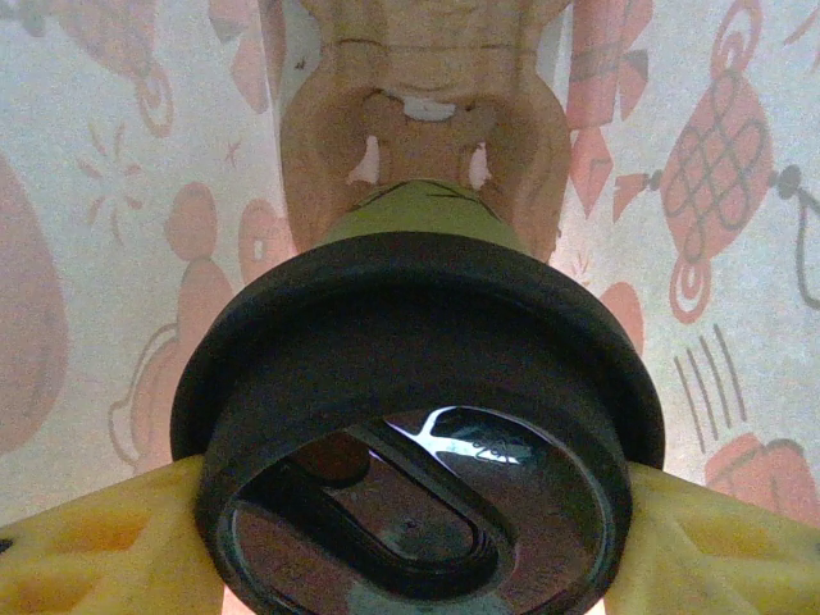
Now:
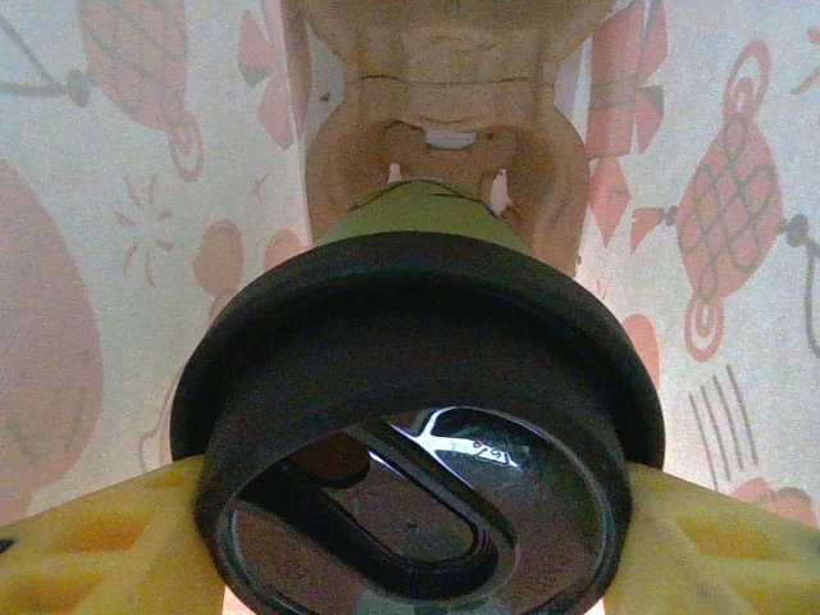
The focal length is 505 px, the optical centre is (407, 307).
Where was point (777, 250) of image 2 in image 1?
[767, 204]
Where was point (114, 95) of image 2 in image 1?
[73, 30]
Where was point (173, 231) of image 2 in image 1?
[142, 188]
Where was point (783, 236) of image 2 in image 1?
[774, 189]
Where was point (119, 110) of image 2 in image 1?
[80, 48]
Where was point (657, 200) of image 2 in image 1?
[641, 166]
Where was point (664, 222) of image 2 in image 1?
[648, 187]
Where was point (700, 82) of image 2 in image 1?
[687, 42]
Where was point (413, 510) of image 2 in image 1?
moved
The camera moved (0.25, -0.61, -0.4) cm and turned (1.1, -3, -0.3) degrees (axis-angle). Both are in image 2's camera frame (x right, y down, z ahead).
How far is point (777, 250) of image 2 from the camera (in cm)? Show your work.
Match in image 1: (767, 204)
Lens distortion: small
Without the rotation = (767, 204) rotated by (-1.1, 3, 0.3) degrees = (808, 212)
Shift in y = 212 - 250 = -38 px
Pixels from centre = 212 - 307 = -95 px
Depth = (focal length · move down - pixels from centre · move ahead) / shift = (505 · (-0.61) - (-95) · (-0.4)) / (-38) = (-308.05 - 38) / (-38) = -346.05 / (-38) = 9.1 cm
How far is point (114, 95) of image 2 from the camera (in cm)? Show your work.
Match in image 1: (73, 30)
Lens distortion: small
Without the rotation = (73, 30) rotated by (-1.1, 3, 0.3) degrees = (114, 49)
Shift in y = 49 - 95 = -46 px
Pixels from centre = 49 - 307 = -258 px
Depth = (focal length · move down - pixels from centre · move ahead) / shift = (505 · (-0.61) - (-258) · (-0.4)) / (-46) = (-308.05 - 103.2) / (-46) = -411.25 / (-46) = 8.9 cm
